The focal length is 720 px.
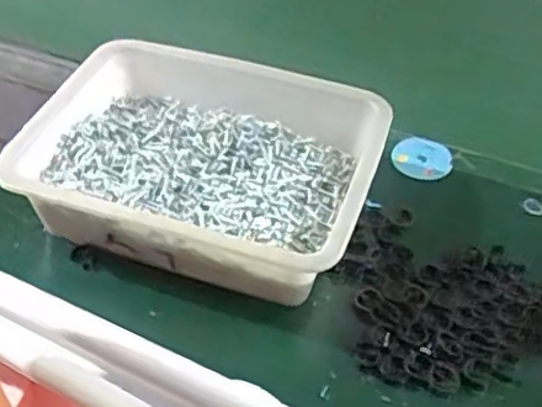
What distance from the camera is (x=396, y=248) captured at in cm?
50.8

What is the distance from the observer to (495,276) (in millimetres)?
498

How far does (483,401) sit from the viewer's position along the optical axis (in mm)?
436

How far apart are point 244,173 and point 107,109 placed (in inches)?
4.77

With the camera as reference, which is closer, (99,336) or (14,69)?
(99,336)

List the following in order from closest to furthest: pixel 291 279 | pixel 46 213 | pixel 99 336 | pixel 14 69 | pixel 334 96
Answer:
pixel 99 336
pixel 291 279
pixel 46 213
pixel 334 96
pixel 14 69

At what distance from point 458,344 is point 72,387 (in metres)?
0.247

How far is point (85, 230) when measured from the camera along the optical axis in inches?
18.97

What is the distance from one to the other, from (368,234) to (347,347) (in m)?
0.094

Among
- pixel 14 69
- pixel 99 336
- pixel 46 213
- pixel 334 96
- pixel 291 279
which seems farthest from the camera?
pixel 14 69

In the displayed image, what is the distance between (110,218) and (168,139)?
12.1 cm

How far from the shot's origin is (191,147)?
0.549 meters

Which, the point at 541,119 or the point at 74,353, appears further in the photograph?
the point at 541,119

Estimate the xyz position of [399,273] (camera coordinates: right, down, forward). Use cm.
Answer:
(8.7, 4.7, 49.3)

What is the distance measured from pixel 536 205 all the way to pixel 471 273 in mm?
102

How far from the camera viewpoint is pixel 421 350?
0.449 m

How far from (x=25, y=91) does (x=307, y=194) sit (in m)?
0.414

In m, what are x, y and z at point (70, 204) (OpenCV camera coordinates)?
(-0.126, 0.000, 0.450)

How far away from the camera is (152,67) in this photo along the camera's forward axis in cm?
57.5

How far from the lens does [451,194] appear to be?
564 millimetres

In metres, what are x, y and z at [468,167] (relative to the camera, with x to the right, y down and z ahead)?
(0.159, -0.029, 0.590)

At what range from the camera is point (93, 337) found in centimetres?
32.2

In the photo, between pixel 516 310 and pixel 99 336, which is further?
pixel 516 310
